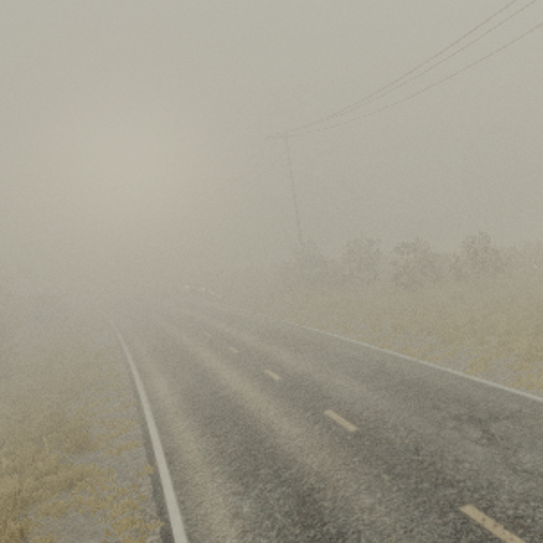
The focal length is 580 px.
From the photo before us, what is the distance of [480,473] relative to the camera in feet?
29.1

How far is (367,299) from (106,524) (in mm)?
20834

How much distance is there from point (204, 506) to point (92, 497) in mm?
3243

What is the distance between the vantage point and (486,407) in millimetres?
11635

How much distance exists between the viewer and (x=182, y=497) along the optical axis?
11.4 m

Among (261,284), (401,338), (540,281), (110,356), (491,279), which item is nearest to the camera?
(401,338)

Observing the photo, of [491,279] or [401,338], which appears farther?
[491,279]

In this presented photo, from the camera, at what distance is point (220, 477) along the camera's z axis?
11.7 meters

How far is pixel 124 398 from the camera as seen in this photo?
21303 millimetres

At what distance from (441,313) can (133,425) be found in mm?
12147

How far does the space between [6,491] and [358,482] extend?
7.63 m

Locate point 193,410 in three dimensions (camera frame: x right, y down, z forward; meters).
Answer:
(-1.93, 3.76, 16.82)

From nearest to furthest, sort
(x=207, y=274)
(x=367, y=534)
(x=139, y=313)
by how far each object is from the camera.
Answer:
(x=367, y=534) → (x=139, y=313) → (x=207, y=274)

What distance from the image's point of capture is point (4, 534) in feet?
38.6

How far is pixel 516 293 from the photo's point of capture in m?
23.0

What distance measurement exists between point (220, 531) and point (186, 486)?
2.33m

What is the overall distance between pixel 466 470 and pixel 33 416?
15074 mm

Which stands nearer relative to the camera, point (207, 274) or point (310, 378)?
point (310, 378)

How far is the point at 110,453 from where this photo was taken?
15535mm

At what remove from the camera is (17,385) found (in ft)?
90.3

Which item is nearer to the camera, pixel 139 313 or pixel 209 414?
pixel 209 414

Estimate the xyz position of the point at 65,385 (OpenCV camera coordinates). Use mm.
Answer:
(-7241, 4122, 23623)
